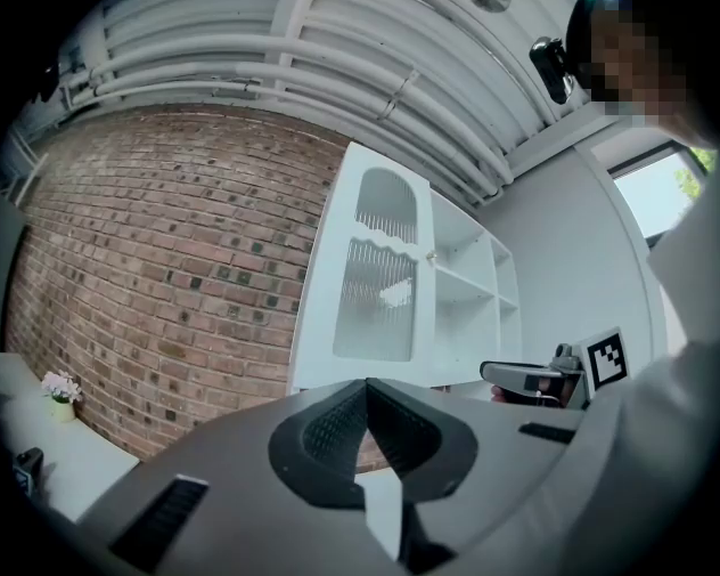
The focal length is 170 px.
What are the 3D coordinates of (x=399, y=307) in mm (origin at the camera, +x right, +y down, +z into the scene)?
(87, 43, 372)

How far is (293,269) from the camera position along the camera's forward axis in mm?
591

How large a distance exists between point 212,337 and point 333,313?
454 mm

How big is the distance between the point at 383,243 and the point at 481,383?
66.9 centimetres

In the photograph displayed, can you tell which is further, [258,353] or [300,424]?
[258,353]

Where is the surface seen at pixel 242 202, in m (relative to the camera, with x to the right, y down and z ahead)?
(-0.460, -0.335, 0.556)

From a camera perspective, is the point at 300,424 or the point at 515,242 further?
the point at 515,242

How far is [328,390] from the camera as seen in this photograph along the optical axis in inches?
3.45

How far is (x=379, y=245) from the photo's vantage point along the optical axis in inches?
14.74

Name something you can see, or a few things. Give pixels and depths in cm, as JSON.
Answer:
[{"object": "door", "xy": [381, 299], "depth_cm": 35.9}]

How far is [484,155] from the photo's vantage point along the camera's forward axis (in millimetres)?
772

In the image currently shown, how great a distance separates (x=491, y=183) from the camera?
0.960 m

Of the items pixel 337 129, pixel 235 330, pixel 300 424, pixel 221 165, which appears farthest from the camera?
pixel 337 129

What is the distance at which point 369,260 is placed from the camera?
364 millimetres

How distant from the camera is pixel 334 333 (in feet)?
0.965

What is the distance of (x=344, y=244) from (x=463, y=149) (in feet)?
4.893

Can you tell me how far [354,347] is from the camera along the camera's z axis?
1.026 ft

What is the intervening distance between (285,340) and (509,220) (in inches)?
65.86
